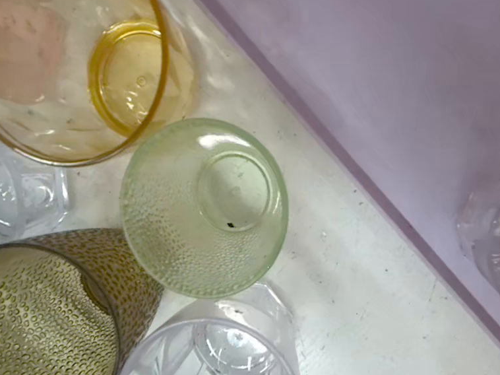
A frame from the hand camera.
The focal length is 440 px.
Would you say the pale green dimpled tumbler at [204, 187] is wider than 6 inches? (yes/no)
No.
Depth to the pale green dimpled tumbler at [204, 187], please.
The pale green dimpled tumbler at [204, 187] sits about 7.6 inches away.
